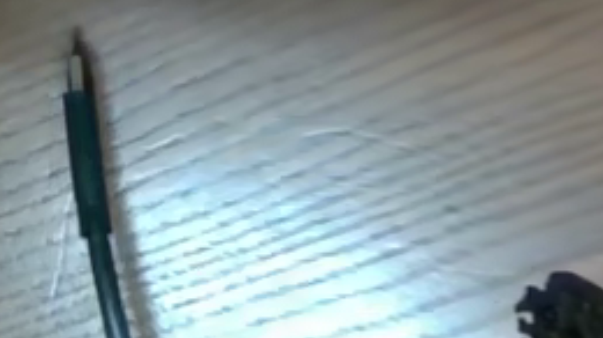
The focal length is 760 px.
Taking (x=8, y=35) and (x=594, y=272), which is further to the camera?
(x=594, y=272)

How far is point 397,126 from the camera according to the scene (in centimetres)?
16.0

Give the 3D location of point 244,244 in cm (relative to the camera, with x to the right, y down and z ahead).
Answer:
(-1.3, 1.6, 16.4)

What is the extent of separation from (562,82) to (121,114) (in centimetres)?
9.0

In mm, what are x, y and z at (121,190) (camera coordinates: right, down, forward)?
(-38, 5, 156)

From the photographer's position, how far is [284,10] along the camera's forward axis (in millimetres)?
149

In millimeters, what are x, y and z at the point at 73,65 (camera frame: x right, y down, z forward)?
(-46, -20, 144)

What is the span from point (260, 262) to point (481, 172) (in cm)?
5.0

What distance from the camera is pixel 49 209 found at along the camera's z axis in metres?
0.156

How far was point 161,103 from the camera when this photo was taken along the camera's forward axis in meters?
0.151

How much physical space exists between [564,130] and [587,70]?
0.013 metres

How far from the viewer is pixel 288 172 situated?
0.160 m

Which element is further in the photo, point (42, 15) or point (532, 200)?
point (532, 200)

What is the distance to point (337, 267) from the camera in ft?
0.555

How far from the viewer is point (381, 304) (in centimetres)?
17.4

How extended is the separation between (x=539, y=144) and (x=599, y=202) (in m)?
0.019

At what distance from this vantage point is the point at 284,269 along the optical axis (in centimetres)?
16.8

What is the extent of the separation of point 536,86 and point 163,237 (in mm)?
83

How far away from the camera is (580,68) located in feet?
0.529

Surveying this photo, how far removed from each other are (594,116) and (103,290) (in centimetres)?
10.8
